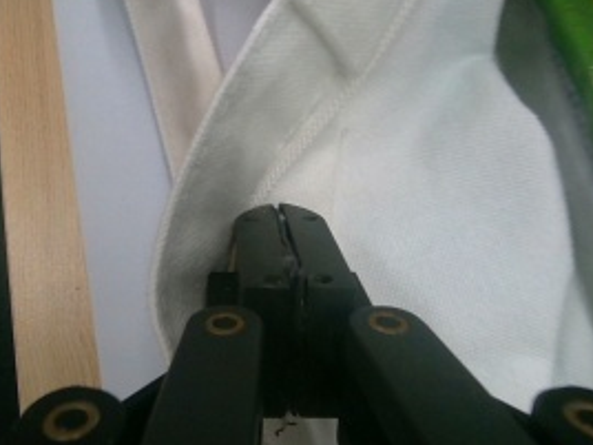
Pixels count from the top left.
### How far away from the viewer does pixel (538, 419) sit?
Around 6.1 centimeters.

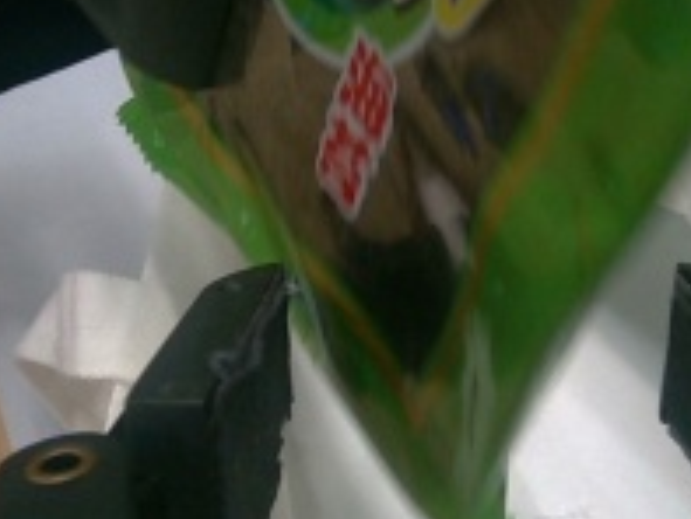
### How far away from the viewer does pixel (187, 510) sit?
Around 8.3 centimeters.

